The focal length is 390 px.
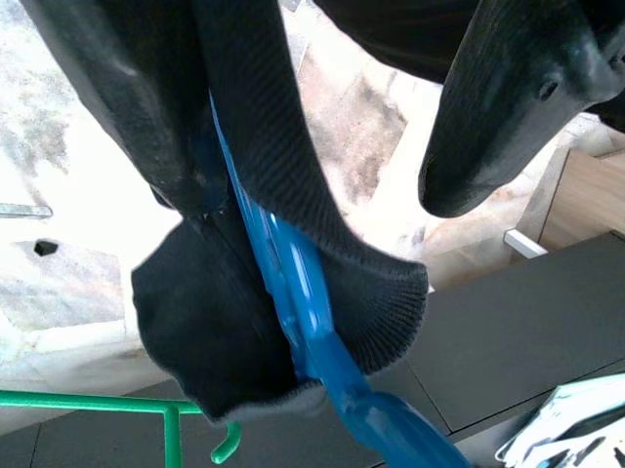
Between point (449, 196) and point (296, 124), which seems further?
point (449, 196)

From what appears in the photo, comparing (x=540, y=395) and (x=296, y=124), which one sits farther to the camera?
(x=540, y=395)

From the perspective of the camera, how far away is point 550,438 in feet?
2.357

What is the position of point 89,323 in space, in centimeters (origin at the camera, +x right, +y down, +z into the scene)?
(-55.3, 20.3, 95.5)

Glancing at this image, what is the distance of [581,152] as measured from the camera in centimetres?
122.2

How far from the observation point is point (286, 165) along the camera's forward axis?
2.54 inches

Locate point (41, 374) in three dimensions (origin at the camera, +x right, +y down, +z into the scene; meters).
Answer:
(-0.694, 0.342, 0.985)

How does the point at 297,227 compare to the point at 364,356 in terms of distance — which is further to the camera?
the point at 364,356

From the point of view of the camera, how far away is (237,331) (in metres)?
0.126

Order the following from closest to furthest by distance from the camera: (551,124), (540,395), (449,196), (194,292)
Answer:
(551,124), (449,196), (194,292), (540,395)

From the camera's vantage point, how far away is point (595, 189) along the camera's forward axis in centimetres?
113.3

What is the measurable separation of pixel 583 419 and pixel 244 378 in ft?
2.859

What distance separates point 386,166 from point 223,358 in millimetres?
940

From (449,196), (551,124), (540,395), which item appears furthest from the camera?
(540,395)

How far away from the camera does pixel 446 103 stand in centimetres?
7.7

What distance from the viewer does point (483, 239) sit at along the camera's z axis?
4.279ft

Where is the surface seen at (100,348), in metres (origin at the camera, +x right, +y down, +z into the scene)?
(-0.554, 0.280, 1.005)

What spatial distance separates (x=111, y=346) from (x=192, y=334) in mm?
1038

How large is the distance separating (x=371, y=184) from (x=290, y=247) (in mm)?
962

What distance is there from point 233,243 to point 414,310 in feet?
0.199

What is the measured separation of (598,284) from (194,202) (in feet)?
3.820

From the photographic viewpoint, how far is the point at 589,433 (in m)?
0.736

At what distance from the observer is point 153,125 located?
60mm
